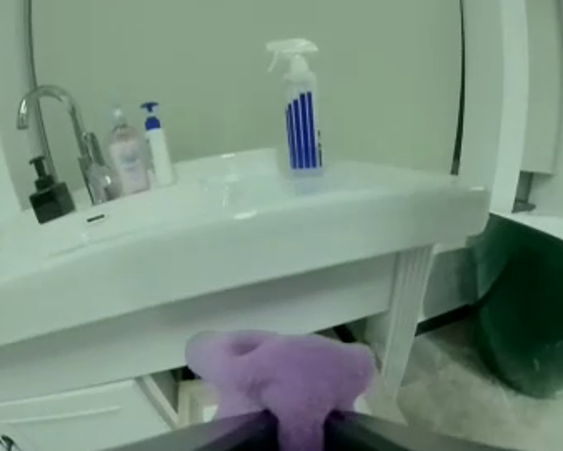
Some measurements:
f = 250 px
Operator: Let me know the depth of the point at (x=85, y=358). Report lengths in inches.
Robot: Close to 7.1in.
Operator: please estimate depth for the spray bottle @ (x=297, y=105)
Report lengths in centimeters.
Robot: Maybe 43.5cm.
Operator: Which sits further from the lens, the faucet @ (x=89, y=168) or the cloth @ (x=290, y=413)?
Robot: Farther: the faucet
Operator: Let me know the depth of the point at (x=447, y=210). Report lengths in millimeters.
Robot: Roughly 192mm.
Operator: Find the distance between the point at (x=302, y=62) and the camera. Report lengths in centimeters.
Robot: That's 42.6cm.
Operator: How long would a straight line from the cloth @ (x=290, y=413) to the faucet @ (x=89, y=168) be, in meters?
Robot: Straight line: 0.587m.
